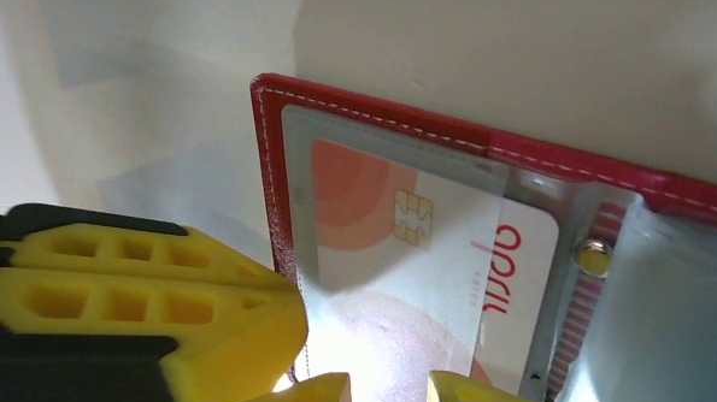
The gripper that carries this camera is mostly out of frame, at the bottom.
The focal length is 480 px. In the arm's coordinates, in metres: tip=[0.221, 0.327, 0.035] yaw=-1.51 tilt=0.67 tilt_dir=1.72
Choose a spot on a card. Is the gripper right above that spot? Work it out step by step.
Card: pixel (410, 287)
Spot straight below the gripper: (438, 346)
Error right in the image: about -0.008 m
Error up in the image: about 0.014 m
Image right, in the arm's axes = (cos(yaw), sin(yaw)) = (cos(-1.51), sin(-1.51)) = (0.061, -0.998)
Image up, in the arm's axes = (-sin(yaw), cos(yaw)) = (0.998, 0.061)
Move = error right * image right + error up * image up = -0.008 * (0.061, -0.998) + 0.014 * (0.998, 0.061) = (0.013, 0.009) m
New position = tip + move = (0.221, 0.327) + (0.013, 0.009) = (0.234, 0.336) m
Distance to move = sqrt(0.013^2 + 0.009^2) = 0.016 m
Lined up (within 0.02 m)? 0.016 < 0.02, so yes
